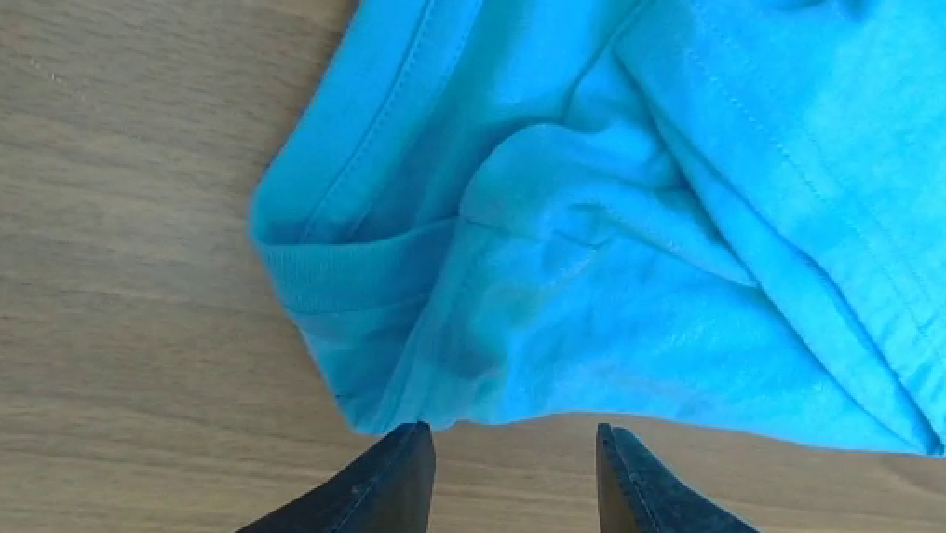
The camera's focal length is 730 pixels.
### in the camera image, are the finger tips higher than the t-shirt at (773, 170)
no

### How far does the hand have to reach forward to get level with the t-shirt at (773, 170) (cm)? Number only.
5.4

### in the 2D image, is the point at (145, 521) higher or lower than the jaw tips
lower

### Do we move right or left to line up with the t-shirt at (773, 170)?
right

